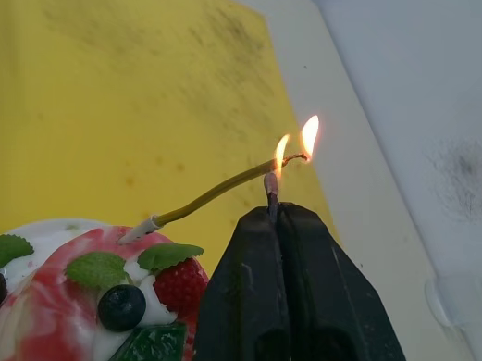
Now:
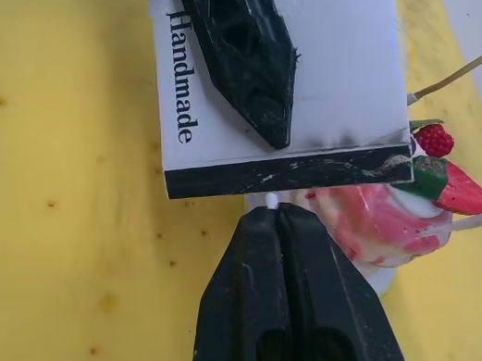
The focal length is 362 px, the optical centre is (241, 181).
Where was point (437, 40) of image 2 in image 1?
[267, 94]
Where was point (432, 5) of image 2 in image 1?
[265, 57]
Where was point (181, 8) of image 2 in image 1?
out of view
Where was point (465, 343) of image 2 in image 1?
out of view
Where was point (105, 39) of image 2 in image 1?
out of view
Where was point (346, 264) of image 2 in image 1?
on the gripper
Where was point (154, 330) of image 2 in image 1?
out of view
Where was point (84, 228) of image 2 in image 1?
out of view
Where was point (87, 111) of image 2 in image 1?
out of view
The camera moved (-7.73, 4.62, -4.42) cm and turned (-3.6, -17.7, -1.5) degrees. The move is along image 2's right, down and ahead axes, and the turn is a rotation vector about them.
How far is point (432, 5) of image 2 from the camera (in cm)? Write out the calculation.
Same point in image 1: (265, 57)
Lens distortion: too large to triangulate
Estimated depth ≈ 45.4 cm
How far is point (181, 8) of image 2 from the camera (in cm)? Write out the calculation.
Same point in image 1: out of view, so can't triangulate
Estimated depth ≈ 12.2 cm
